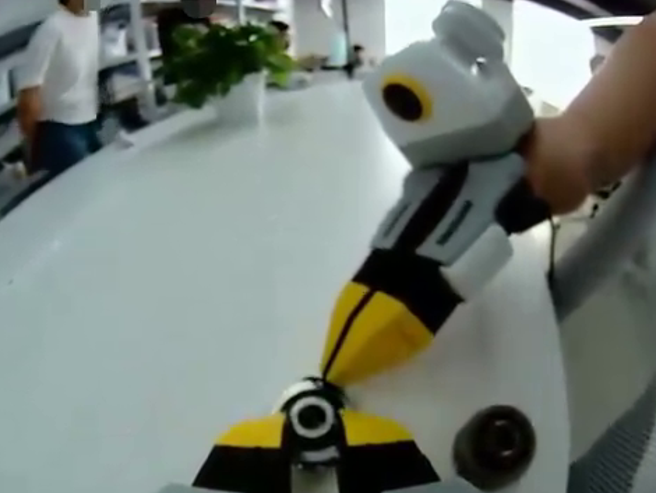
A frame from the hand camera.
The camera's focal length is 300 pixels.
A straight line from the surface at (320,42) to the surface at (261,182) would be 4695 millimetres long.
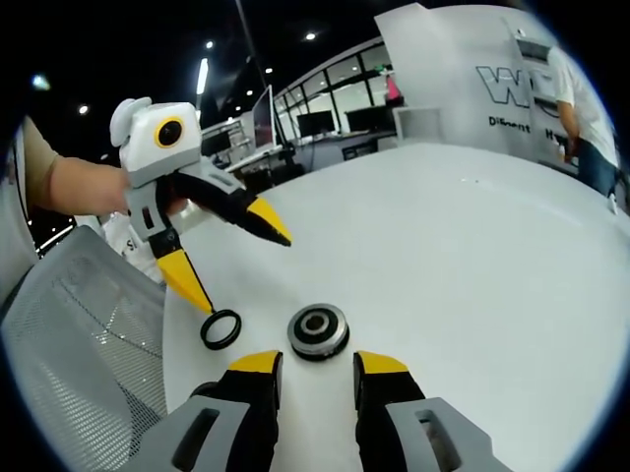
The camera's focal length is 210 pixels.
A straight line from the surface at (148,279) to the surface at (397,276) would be 362 millimetres long.
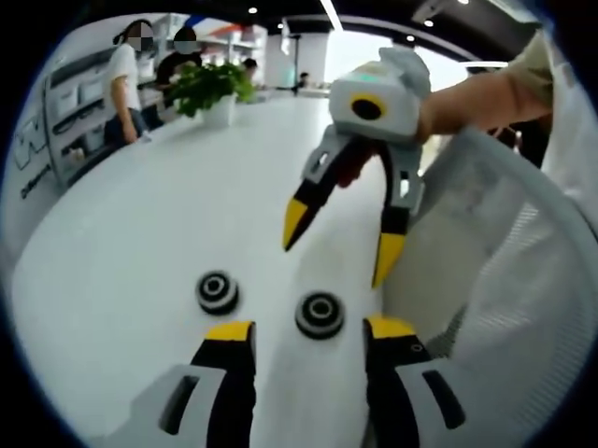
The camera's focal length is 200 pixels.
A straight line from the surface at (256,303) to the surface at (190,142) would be 612 millimetres long.
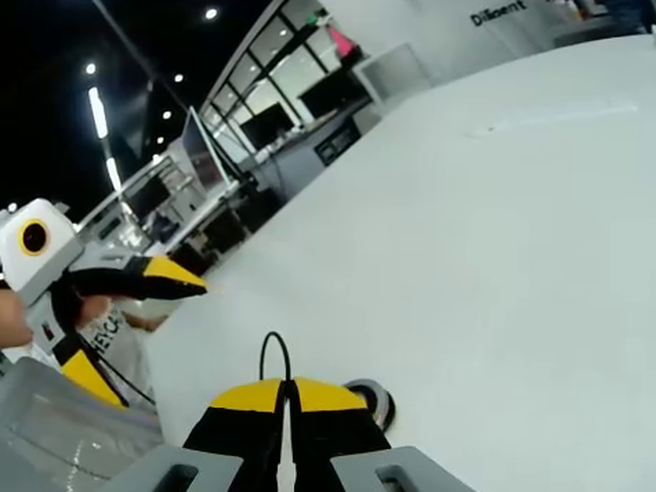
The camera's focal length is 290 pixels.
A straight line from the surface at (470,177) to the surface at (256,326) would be 316 millimetres long.
